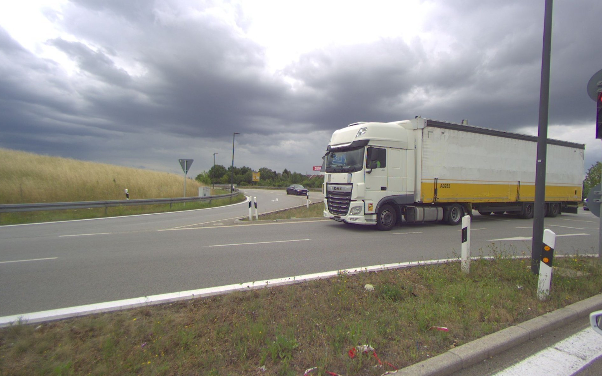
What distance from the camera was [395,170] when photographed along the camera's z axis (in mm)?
11452

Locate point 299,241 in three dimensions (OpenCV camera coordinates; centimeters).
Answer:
(-3, 138, 838)

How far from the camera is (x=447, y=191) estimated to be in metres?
12.7

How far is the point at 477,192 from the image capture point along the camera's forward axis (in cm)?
1369

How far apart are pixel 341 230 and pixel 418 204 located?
3.82 m

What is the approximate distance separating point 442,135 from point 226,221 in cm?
928

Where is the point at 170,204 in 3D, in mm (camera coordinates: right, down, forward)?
(-9520, 1123, 22881)

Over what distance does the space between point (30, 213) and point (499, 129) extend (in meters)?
21.5

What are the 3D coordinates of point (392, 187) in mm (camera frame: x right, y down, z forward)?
(3355, -17, 11377)

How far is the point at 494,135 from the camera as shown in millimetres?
14153

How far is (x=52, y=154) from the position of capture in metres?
36.4

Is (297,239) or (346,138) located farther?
(346,138)

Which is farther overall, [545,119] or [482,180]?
[482,180]

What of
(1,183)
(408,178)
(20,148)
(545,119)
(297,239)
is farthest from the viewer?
(20,148)

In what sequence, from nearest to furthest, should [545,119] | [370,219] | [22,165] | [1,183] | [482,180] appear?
[545,119]
[370,219]
[482,180]
[1,183]
[22,165]

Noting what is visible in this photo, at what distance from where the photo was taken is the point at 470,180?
1344 centimetres

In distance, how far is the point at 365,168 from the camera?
11074 mm

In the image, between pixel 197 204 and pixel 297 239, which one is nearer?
pixel 297 239

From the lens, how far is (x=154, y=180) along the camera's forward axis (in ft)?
88.3

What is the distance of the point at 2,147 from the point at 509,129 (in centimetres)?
4735

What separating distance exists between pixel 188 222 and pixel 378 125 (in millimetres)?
8148

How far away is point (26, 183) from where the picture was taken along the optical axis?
18266 millimetres

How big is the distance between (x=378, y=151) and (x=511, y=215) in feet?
27.6
